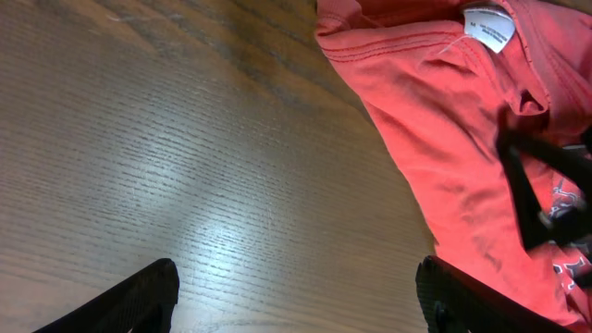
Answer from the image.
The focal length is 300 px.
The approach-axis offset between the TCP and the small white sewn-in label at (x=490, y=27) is 130 mm.
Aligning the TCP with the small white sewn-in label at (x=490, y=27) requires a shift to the right.
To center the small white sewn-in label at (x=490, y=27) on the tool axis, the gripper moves 118 mm right and 69 mm up.
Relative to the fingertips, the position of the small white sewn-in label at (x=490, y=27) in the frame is higher.
